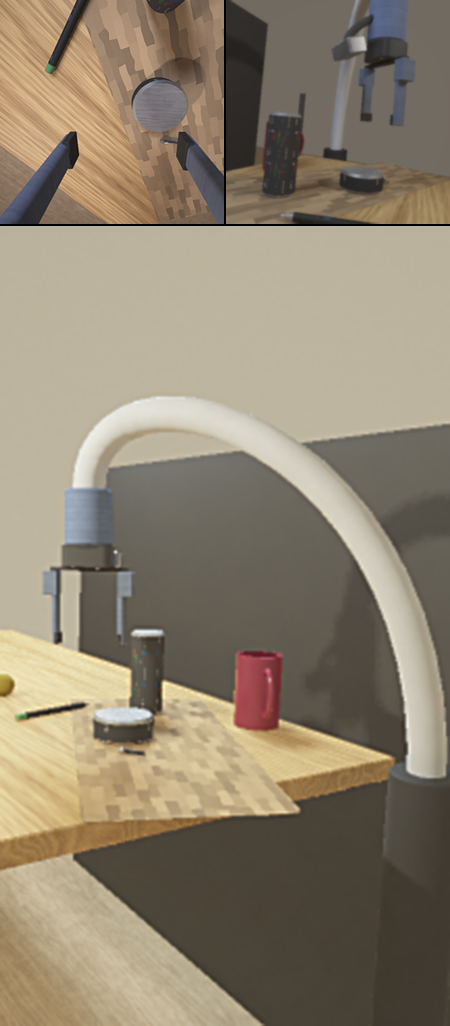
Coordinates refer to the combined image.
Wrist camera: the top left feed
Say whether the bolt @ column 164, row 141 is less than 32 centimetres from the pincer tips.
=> Yep
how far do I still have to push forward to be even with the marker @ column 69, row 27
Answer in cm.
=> Still 11.4 centimetres.
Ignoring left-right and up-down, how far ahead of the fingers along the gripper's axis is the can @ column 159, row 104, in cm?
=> Approximately 9.7 centimetres.
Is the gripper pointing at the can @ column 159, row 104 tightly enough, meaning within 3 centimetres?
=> Nope
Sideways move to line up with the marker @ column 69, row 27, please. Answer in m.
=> Best guess: 0.082 metres left.
